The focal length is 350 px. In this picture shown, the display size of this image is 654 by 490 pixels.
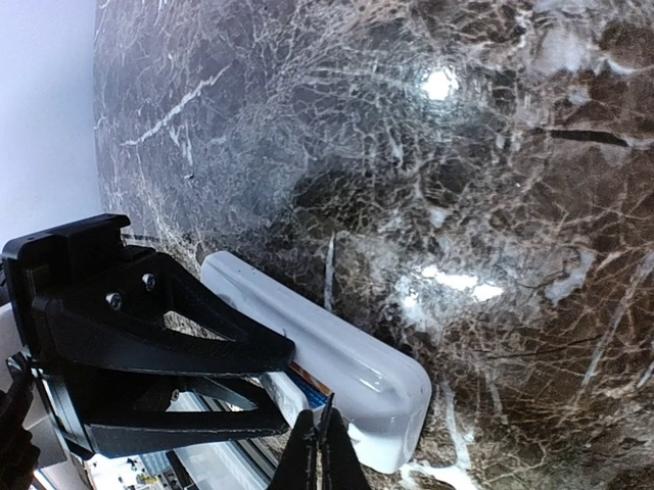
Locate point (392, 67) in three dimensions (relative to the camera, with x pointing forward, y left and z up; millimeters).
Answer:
(86, -21, 49)

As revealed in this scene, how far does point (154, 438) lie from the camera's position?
0.342ft

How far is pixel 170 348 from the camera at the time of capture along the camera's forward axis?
96 millimetres

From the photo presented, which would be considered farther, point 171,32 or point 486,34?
point 171,32

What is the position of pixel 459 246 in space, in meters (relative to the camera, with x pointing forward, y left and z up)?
(0.085, -0.036, 0.000)

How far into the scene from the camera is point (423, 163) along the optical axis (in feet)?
0.29

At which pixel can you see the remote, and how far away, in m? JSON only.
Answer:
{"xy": [347, 351], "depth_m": 0.103}

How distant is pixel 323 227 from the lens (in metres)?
0.12

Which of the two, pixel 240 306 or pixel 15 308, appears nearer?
pixel 15 308

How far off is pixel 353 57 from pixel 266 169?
0.06 m

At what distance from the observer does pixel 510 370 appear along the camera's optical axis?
79 millimetres

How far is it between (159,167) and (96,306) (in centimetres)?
17.8

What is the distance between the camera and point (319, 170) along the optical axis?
0.385 feet

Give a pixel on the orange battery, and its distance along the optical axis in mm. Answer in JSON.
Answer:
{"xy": [311, 382], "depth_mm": 108}

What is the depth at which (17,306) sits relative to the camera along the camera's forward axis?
9.2 centimetres

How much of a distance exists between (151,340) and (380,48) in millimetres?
108

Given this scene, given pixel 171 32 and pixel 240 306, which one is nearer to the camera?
pixel 240 306

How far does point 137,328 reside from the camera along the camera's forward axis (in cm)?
9.7

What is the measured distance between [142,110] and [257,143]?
0.19m
